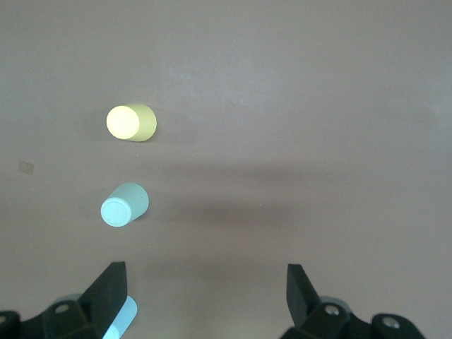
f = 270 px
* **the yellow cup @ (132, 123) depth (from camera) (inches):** 18
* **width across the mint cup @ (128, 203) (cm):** 7
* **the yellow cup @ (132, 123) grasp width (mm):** 64
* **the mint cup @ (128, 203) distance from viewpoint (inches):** 20
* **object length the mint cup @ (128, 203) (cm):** 10
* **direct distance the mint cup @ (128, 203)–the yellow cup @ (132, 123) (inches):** 6
